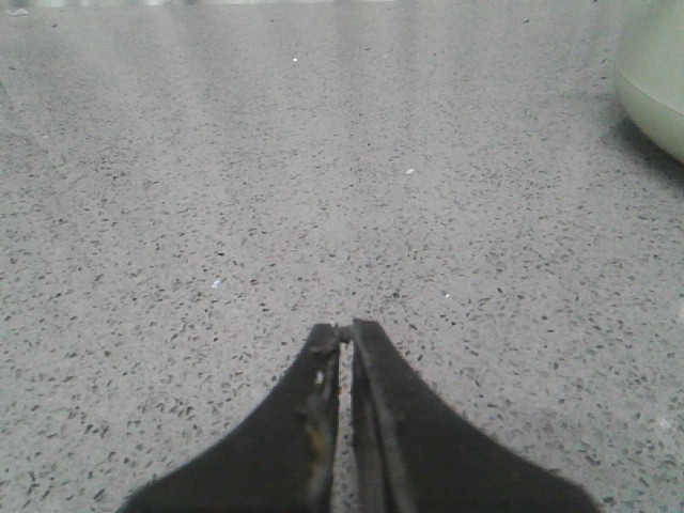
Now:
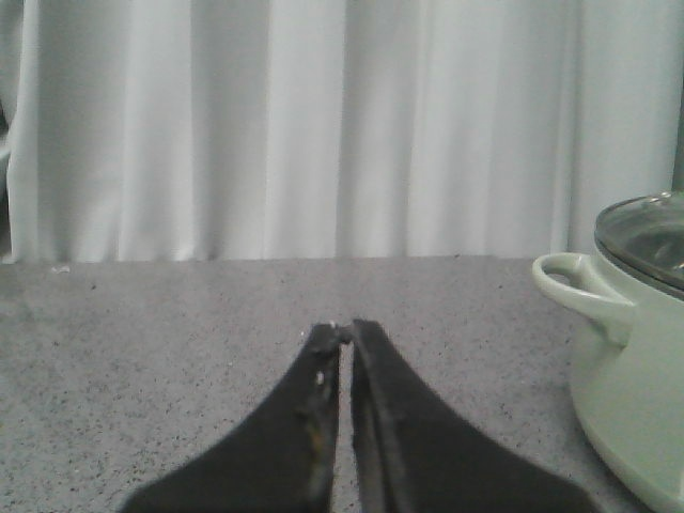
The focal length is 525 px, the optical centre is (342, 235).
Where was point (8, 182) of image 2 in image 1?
out of view
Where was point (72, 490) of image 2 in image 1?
[29, 174]
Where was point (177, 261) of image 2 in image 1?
[152, 5]
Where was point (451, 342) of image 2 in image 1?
[469, 63]
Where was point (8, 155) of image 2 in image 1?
out of view
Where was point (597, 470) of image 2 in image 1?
[637, 156]
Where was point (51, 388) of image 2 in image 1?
[6, 98]
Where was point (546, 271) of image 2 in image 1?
out of view
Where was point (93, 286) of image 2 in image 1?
[53, 22]
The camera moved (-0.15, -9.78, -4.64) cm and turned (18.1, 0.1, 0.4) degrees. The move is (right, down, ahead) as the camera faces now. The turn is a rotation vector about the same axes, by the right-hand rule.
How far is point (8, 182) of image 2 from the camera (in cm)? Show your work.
In image 1: out of view, so can't triangulate
Depth by eye ≈ 66.9 cm
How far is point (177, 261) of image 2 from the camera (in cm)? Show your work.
In image 1: (152, 5)
Lens distortion: small
Corrected for the turn = (152, 5) rotated by (-18.1, -0.1, -0.4) degrees = (165, 185)
Shift in y = 185 - 261 = -76 px
Pixels from centre = 185 - 235 = -50 px
Depth = (focal length * move down - pixels from centre * move ahead) / shift = (525 * (-9.78) - (-50) * (-4.64)) / (-76) = (-5134.5 - 232) / (-76) = -5366.5 / (-76) = 70.6 cm
